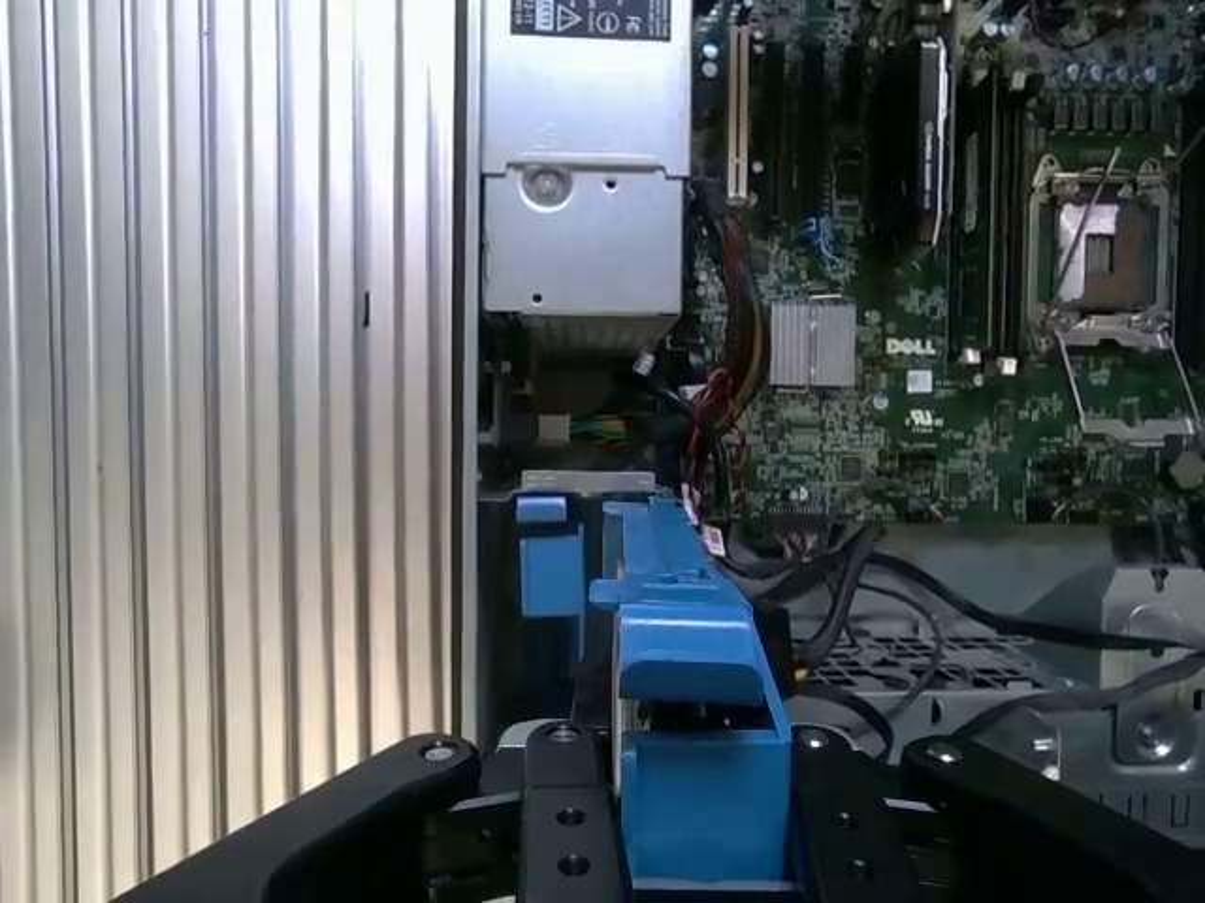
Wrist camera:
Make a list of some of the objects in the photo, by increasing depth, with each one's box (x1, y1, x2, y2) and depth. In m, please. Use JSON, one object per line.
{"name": "blue plastic latch", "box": [591, 499, 791, 882], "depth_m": 0.100}
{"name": "silver power supply unit", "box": [482, 0, 693, 352], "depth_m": 0.232}
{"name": "blue plastic latch", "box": [516, 497, 586, 619], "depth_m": 0.244}
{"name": "black cable", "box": [953, 653, 1205, 739], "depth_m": 0.275}
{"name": "black cable", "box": [798, 681, 894, 762], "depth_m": 0.306}
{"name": "black cable", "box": [859, 583, 947, 722], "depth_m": 0.317}
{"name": "black cable", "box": [870, 551, 1205, 653], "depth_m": 0.367}
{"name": "black cable", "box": [719, 549, 844, 602], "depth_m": 0.388}
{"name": "green computer motherboard", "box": [742, 0, 1205, 521], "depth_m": 0.390}
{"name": "metal CPU socket", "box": [1026, 156, 1171, 333], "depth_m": 0.392}

